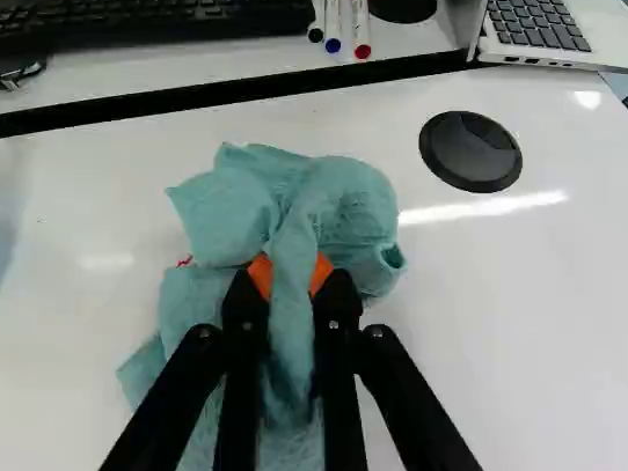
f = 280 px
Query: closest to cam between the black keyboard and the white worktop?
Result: The white worktop
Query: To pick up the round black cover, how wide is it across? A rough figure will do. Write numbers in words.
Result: Eighty-nine millimetres
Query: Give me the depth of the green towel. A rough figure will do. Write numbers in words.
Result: One hundred forty-seven millimetres
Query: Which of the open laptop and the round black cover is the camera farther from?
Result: The open laptop
